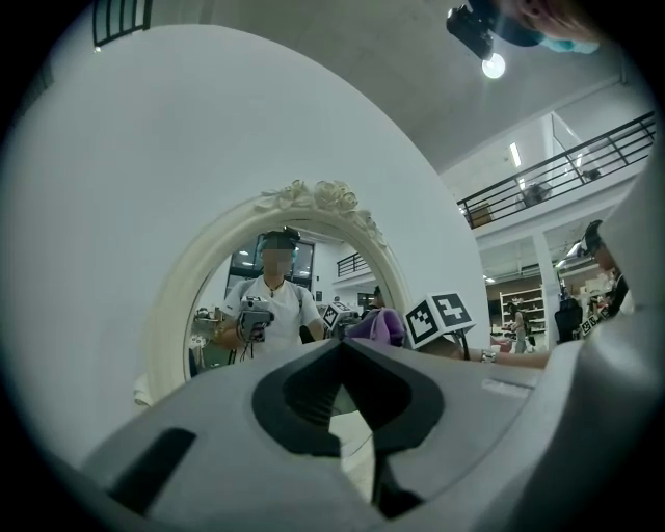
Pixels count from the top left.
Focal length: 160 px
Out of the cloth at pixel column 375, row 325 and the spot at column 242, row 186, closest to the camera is the spot at column 242, row 186.
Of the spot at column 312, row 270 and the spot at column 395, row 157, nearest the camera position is the spot at column 395, row 157.
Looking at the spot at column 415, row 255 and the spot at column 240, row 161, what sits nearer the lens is the spot at column 240, row 161.
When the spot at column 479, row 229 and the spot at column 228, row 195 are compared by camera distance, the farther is the spot at column 479, row 229.
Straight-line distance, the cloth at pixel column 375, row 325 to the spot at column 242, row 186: 15.3 inches.
